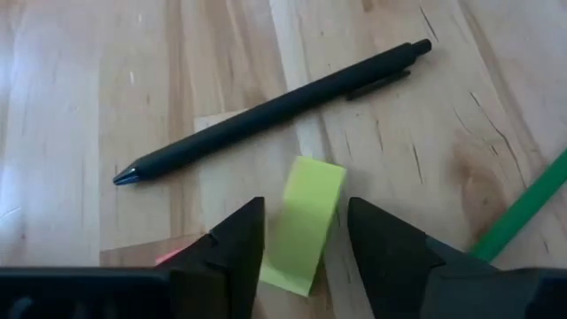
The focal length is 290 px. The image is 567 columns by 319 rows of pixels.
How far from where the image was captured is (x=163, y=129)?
0.422ft

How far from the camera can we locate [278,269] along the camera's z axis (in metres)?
0.095

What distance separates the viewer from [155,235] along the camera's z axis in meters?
0.116

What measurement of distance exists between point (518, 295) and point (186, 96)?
13.1 centimetres

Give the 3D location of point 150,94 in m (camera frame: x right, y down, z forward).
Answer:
(-0.064, -0.032, 0.134)

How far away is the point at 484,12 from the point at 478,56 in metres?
0.024

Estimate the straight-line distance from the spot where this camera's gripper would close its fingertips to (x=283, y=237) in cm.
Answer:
1.8

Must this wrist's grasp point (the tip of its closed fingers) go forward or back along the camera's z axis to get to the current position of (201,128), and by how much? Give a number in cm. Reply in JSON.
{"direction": "forward", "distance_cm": 1.8}

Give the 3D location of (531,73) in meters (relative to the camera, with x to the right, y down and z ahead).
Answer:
(0.108, -0.039, 0.124)

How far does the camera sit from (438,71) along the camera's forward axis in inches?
5.02

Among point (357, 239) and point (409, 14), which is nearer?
point (357, 239)

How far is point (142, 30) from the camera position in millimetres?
144

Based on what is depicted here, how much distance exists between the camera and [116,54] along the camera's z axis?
141 mm

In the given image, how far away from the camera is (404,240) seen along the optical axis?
0.071 m

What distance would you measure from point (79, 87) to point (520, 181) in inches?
7.86

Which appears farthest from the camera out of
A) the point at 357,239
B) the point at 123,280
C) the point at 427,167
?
the point at 427,167

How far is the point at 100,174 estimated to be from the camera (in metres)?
0.125

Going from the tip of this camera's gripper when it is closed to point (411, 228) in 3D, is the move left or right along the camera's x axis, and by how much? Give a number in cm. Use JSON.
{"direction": "right", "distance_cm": 2.5}

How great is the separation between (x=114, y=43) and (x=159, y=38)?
2.3 cm

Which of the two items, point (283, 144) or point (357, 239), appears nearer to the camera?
point (357, 239)

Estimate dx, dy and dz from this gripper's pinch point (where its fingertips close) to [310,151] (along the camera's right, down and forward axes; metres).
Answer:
(0.000, -0.024, 0.012)

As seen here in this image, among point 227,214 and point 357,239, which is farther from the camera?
point 227,214

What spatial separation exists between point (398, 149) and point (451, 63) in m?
0.049

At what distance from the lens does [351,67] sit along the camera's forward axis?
0.399ft

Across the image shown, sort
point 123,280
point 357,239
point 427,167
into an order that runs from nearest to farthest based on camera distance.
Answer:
point 123,280 < point 357,239 < point 427,167

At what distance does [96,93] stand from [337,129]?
115 millimetres

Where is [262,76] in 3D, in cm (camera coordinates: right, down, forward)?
(-1.1, -3.9, 13.2)
